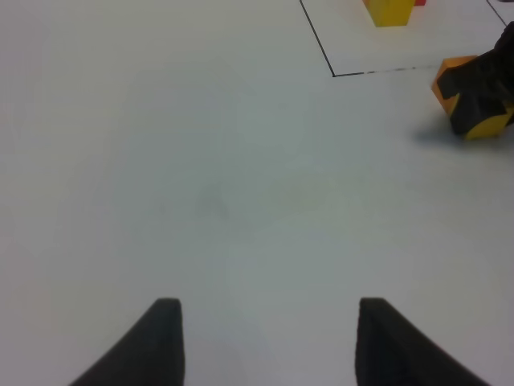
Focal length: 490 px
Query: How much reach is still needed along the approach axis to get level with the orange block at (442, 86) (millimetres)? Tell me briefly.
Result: The orange block at (442, 86): 365 millimeters.
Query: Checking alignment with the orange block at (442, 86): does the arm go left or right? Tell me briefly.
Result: Should be right.
